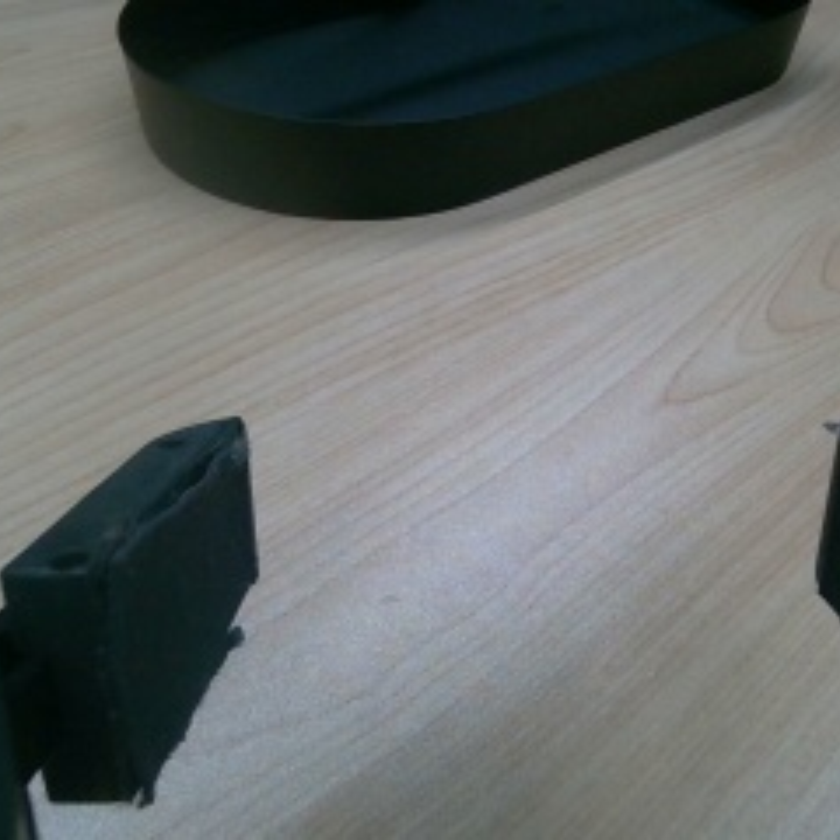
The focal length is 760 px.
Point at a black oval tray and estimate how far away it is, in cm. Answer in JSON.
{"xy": [418, 141], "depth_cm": 22.0}
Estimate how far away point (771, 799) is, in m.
0.126
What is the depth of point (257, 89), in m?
0.278
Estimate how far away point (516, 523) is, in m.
0.161
